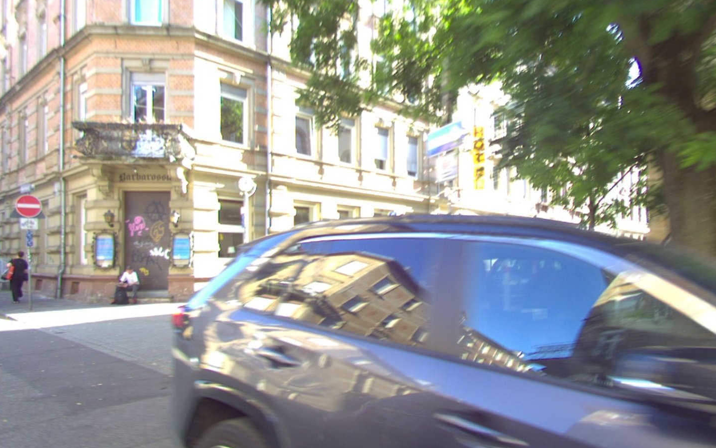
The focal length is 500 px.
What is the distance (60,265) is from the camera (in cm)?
1785

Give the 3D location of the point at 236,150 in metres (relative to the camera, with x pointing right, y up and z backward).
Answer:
(-4.09, 2.41, -17.33)

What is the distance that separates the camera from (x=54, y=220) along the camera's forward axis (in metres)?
18.8

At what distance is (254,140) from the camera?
706 inches

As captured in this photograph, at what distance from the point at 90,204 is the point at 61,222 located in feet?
8.37

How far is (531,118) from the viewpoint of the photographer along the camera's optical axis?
3.83 metres

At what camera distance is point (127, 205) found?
53.9 ft

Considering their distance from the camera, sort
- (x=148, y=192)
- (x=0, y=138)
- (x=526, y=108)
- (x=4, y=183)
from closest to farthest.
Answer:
(x=526, y=108), (x=148, y=192), (x=4, y=183), (x=0, y=138)

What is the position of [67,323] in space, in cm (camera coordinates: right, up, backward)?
(-608, -206, -1081)

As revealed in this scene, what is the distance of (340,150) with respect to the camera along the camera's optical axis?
23.0 metres

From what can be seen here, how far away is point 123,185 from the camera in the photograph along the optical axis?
16290 mm

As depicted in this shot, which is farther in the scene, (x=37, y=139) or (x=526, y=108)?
(x=37, y=139)

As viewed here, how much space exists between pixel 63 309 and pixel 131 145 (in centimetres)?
482

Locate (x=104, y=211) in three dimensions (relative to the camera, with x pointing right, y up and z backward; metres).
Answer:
(-7.82, 0.35, -16.06)

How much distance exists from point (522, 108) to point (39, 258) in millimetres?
21434

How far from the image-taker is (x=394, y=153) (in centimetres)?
2320

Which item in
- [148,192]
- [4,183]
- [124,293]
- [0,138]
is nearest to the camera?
[124,293]

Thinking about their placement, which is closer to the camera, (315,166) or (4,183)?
(315,166)

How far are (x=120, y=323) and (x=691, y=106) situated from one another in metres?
10.4

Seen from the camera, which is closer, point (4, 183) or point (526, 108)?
point (526, 108)

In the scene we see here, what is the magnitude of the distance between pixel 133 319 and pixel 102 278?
566 centimetres

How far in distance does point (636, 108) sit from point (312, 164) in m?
15.9

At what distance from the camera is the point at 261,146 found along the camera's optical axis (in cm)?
1799
